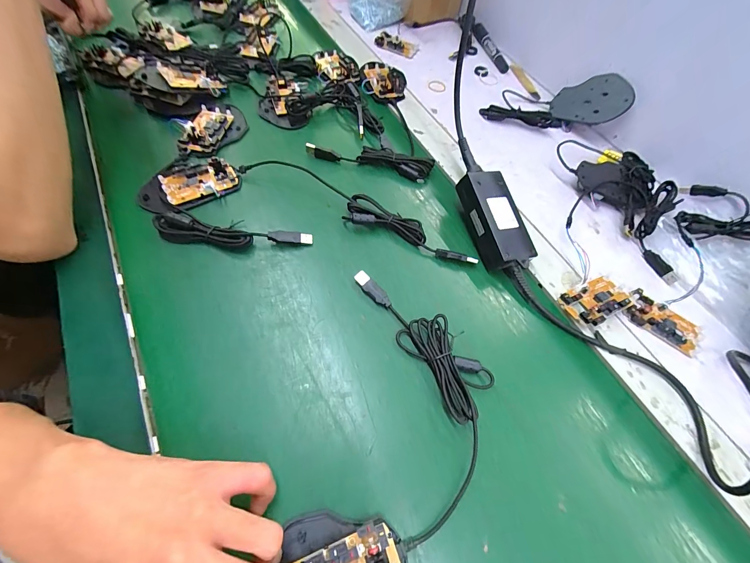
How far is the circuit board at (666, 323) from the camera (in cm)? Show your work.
Edges: (628, 307), (695, 350)
Physical span ≈ 8.7 cm
Span in pixels = √((695 − 628)² + (350 − 307)²) = 80 px
Focal length ≈ 320 px
Distance = focal length × physical span / span in pixels = 320 × 8.7 / 80 = 34.8 cm
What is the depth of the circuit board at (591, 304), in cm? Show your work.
Edges: (557, 299), (634, 302)
Physical span ≈ 8.5 cm
Span in pixels = √((634 − 557)² + (302 − 299)²) = 77 px
Distance = focal length × physical span / span in pixels = 320 × 8.5 / 77 = 35.3 cm
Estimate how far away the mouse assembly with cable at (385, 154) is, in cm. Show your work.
Edges: (368, 62), (423, 182)
Physical span ≈ 20.3 cm
Span in pixels = √((423 − 368)² + (182 − 62)²) = 132 px
Distance = focal length × physical span / span in pixels = 320 × 20.3 / 132 = 49.2 cm
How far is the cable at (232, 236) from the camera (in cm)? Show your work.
Edges: (153, 224), (311, 244)
Physical span ≈ 17.9 cm
Span in pixels = √((311 − 153)² + (244 − 224)²) = 159 px
Distance = focal length × physical span / span in pixels = 320 × 17.9 / 159 = 36.0 cm
